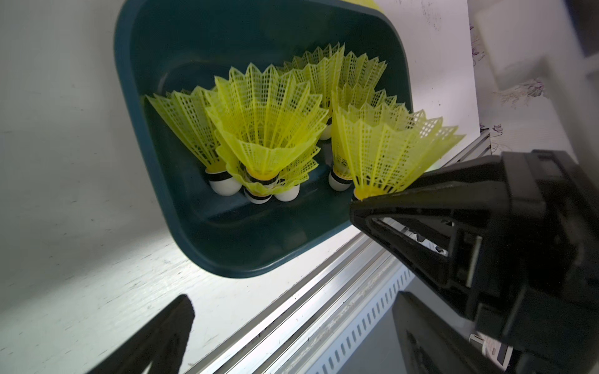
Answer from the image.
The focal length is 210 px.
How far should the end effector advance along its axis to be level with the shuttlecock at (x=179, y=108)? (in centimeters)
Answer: Around 6.8 centimeters to go.
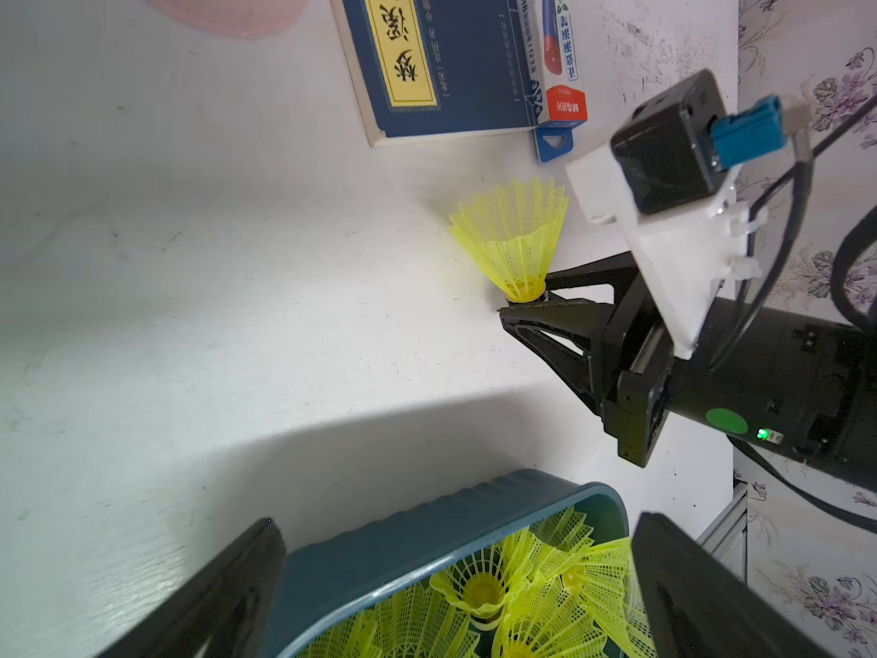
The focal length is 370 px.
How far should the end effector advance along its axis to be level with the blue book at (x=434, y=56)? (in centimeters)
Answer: Around 17.9 centimeters to go.
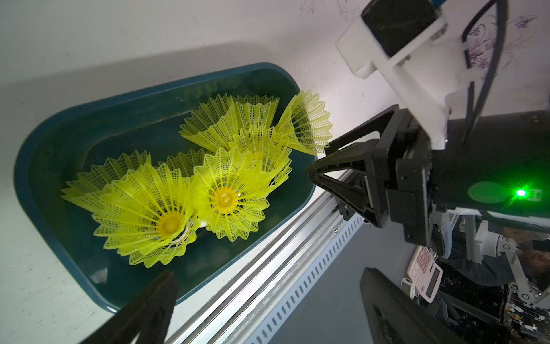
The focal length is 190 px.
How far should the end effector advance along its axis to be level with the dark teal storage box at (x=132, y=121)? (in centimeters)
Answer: Around 12.2 centimeters to go.
